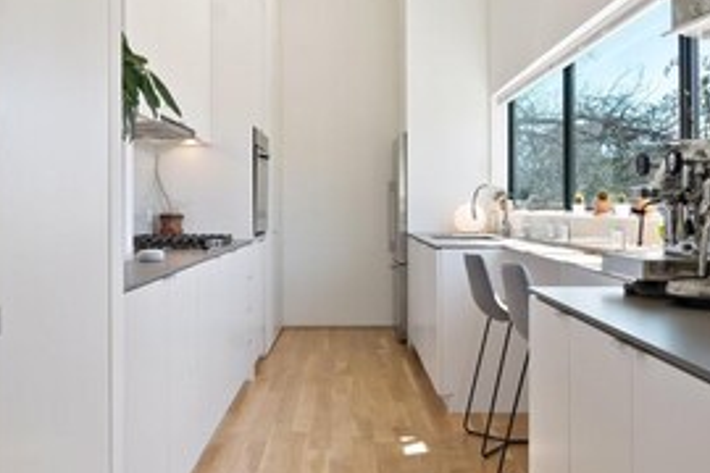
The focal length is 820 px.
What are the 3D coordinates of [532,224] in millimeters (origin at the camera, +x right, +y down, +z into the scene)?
(1177, -87, 5415)

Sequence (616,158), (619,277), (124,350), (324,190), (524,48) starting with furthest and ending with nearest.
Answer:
(324,190) > (524,48) > (616,158) > (619,277) > (124,350)

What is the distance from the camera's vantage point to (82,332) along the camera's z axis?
1.81m

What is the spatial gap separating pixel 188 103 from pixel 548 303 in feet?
9.77

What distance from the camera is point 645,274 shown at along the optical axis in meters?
2.08

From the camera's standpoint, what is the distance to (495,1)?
6300mm

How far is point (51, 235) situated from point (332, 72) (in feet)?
20.6

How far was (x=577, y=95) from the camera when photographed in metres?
5.13

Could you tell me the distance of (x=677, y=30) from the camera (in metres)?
2.10

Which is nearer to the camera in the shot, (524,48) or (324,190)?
(524,48)

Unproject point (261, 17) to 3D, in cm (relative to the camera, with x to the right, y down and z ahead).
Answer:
(-68, -160, 585)

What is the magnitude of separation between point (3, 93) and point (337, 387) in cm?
394

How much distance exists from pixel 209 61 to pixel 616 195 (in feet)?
8.82

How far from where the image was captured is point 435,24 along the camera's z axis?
6560 mm

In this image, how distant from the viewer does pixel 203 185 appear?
5363 millimetres

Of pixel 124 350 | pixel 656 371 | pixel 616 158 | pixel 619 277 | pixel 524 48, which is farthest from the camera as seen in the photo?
pixel 524 48

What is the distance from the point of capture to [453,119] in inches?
259

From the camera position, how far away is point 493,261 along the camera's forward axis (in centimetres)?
450

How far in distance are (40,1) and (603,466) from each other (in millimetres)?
1414

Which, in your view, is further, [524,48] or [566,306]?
[524,48]

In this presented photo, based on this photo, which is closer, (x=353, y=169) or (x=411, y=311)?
(x=411, y=311)

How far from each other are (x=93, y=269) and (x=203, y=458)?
6.44 feet

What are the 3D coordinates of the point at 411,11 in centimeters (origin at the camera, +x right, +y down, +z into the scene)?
(46, -183, 655)
